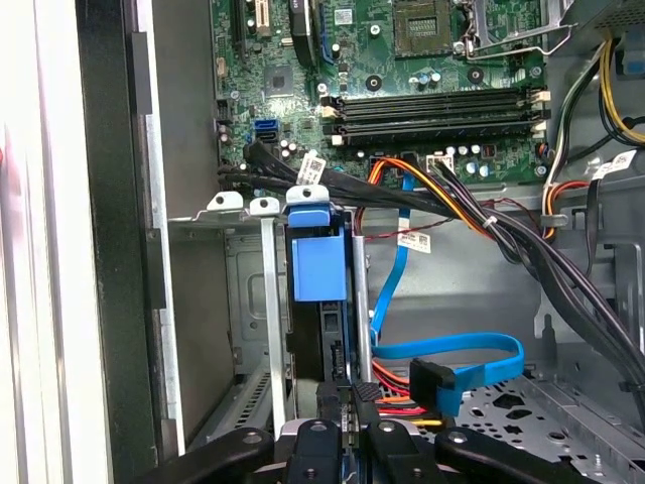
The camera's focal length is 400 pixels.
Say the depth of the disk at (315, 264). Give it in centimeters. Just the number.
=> 16.5
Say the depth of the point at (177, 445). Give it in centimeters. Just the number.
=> 16.2
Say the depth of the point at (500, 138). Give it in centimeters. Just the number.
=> 29.6
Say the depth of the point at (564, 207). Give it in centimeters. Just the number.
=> 26.7
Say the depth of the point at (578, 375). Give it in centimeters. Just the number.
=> 27.9
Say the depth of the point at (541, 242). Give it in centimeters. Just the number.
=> 23.3
